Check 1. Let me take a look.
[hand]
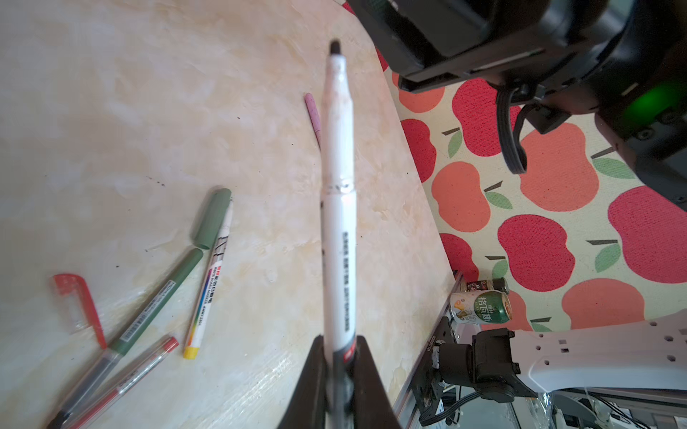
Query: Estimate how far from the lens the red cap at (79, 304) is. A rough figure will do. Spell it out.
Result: sixteen centimetres
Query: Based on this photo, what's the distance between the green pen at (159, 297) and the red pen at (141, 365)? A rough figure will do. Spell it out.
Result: four centimetres
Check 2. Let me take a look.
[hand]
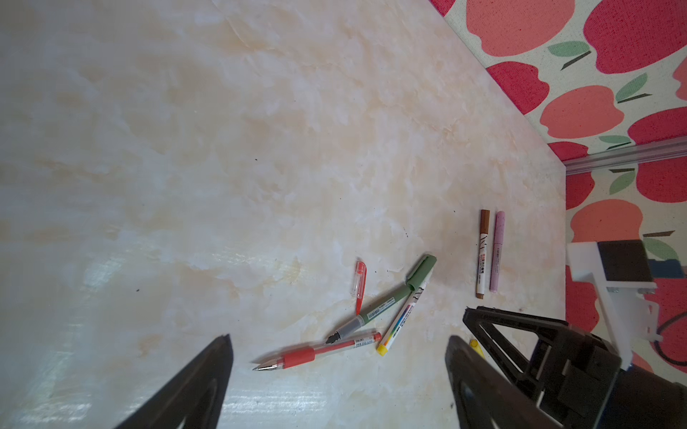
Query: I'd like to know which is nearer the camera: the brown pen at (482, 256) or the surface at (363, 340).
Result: the surface at (363, 340)
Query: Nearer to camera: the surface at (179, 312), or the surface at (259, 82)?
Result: the surface at (179, 312)
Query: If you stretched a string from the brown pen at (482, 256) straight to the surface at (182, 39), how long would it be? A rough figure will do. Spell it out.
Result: forty-six centimetres
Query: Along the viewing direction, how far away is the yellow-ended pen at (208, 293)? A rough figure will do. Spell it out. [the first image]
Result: twenty centimetres
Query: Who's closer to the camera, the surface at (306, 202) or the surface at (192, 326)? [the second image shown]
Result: the surface at (192, 326)
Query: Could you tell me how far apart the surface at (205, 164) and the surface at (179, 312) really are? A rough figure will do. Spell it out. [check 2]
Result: eleven centimetres
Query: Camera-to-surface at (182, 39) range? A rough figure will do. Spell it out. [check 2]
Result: twenty centimetres
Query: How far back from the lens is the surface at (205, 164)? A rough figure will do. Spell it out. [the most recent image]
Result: twenty centimetres
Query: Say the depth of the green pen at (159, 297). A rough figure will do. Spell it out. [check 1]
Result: eighteen centimetres
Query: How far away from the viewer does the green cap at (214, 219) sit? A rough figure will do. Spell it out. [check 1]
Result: twenty-two centimetres
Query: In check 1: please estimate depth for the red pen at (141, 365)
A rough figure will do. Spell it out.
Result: seventeen centimetres
